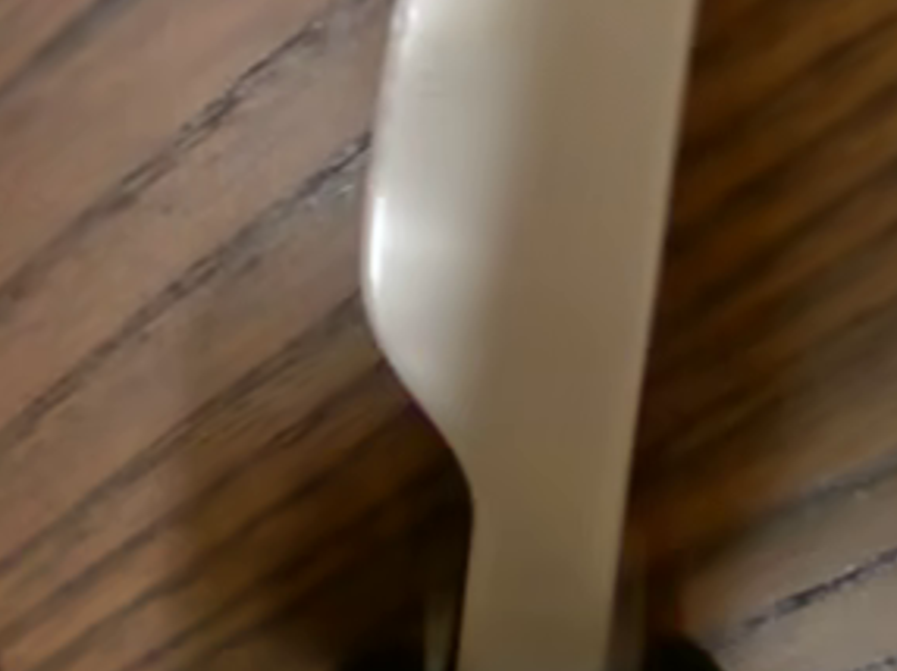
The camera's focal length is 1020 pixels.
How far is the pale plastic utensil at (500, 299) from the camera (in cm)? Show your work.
True span ≈ 2.3 cm
Endpoints: (366, 282), (646, 318)
Apparent span = sqrt((646 - 366)^2 + (318 - 282)^2) = 282 px
Distance from the camera = focal length * true span / apparent span = 1020 * 2.3 / 282 = 8.3 cm
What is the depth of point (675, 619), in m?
0.094
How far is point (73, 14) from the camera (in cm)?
8.1
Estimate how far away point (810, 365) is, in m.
0.086
